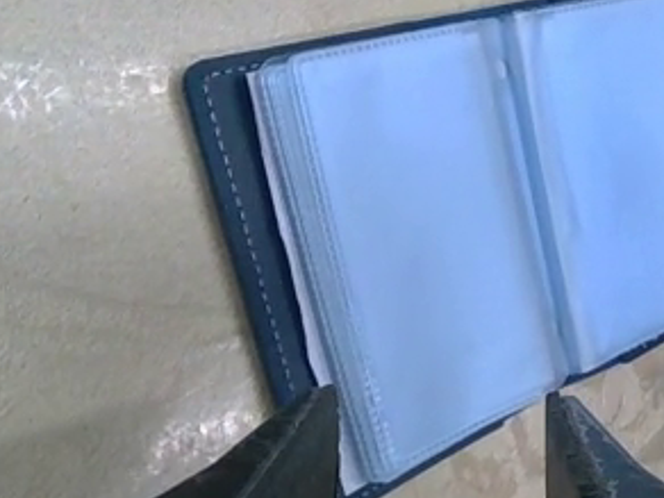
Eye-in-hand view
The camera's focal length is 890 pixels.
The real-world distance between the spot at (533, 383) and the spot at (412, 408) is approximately 3.6 cm.
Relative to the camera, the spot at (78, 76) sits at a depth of 17.6 cm.
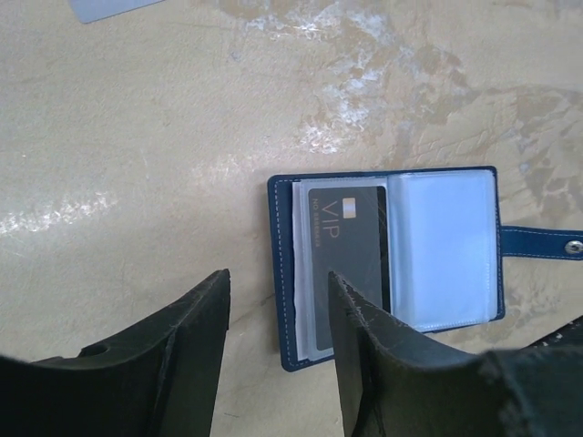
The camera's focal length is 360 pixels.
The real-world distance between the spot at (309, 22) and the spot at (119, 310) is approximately 18.8 cm.
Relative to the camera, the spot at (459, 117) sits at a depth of 23.1 cm.
